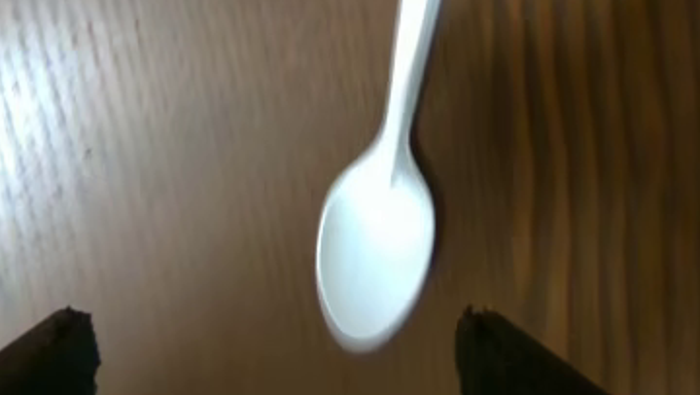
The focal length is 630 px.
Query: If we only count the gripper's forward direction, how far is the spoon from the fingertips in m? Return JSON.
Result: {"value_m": 0.098}
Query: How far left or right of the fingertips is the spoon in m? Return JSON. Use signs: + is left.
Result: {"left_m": -0.035}
